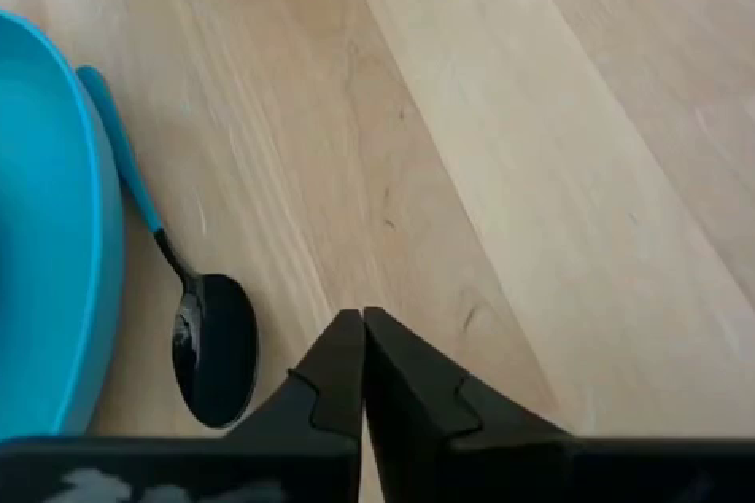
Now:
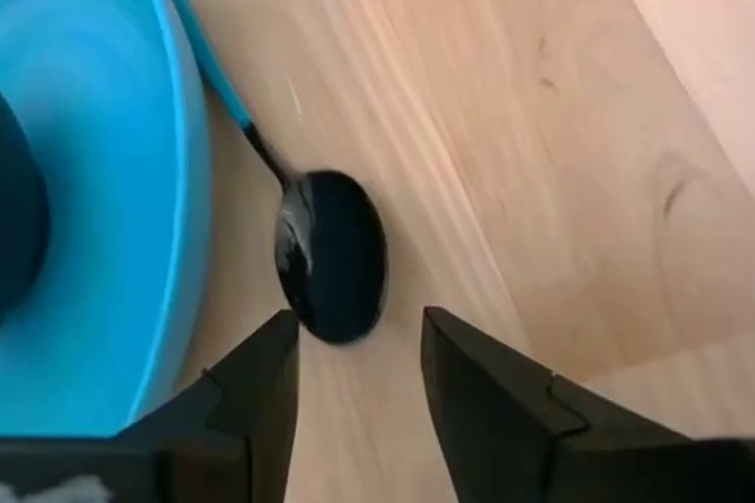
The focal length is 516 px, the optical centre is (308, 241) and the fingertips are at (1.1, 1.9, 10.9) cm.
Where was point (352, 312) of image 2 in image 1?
[228, 401]
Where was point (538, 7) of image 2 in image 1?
[385, 166]
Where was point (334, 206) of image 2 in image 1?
[222, 306]
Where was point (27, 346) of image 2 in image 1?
out of view
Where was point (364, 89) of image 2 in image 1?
[256, 212]
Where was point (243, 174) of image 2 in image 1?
[151, 272]
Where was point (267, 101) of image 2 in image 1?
[178, 212]
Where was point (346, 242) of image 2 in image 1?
[229, 339]
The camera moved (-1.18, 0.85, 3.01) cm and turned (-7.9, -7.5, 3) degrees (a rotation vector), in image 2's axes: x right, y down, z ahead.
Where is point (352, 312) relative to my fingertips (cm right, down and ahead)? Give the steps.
In image 1: (228, 401)
Lens distortion: small
Without the rotation = (228, 401) rotated by (7.9, 7.5, -3) degrees = (304, 326)
Parallax in x = 304 − 352 = -48 px
Pixels from centre = 304 − 308 = -4 px
Depth = (focal length × move right − pixels from centre × move ahead) ÷ parallax = (516 × (-1.18) − (-4) × 3.01) ÷ (-48) = (-608.88 − (-12.04)) ÷ (-48) = -596.84 ÷ (-48) = 12.4 cm
Right of the camera = (x − centre x) × depth ÷ focal length = (352 − 308) × 12.4 ÷ 516 = 1.1 cm
Down from the camera = (y − centre y) × depth ÷ focal length = (312 − 241) × 12.4 ÷ 516 = 1.7 cm
Offset = (right, down, depth) − fingertips = (1.1, 1.7, 12.4) − (1.1, 1.9, 10.9) = (0.0, -0.2, 1.5) cm
Between the fingers? maybe
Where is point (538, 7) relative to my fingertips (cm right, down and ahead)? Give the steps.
In image 1: (385, 166)
Lens distortion: small
Without the rotation = (385, 166) rotated by (7.9, 7.5, -3) degrees = (453, 82)
Parallax in x = 453 − 538 = -85 px
Pixels from centre = 453 − 308 = 145 px
Depth = (focal length × move right − pixels from centre × move ahead) ÷ parallax = (516 × (-1.18) − 145 × 3.01) ÷ (-85) = (-608.88 − 436.45) ÷ (-85) = -1045.33 ÷ (-85) = 12.3 cm
Right of the camera = (x − centre x) × depth ÷ focal length = (538 − 308) × 12.3 ÷ 516 = 5.5 cm
Down from the camera = (y − centre y) × depth ÷ focal length = (7 − 241) × 12.3 ÷ 516 = -5.6 cm
Offset = (right, down, depth) − fingertips = (5.5, -5.6, 12.3) − (1.1, 1.9, 10.9) = (4.4, -7.5, 1.4) cm
Between the fingers? no
